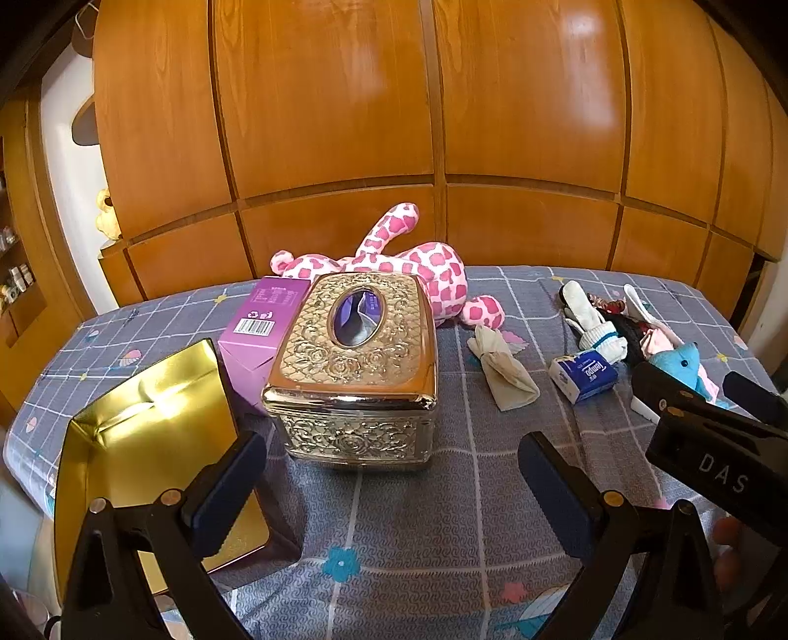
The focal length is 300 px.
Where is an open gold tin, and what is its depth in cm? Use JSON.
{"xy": [143, 433], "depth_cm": 28.1}
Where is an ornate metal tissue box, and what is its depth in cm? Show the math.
Position in the image: (357, 365)
Edge pixels: (270, 370), (438, 370)
Span in pixels = 438 − 270 = 168 px
Actual span ≈ 11.8 cm
Distance = focal length × actual span / span in pixels = 300 × 11.8 / 168 = 21.1 cm
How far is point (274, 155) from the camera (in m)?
0.434
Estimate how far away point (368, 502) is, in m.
0.216
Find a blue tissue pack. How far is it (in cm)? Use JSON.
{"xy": [584, 377], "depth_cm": 26.2}
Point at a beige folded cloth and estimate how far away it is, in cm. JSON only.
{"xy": [505, 372], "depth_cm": 27.6}
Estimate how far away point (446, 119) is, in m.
0.380
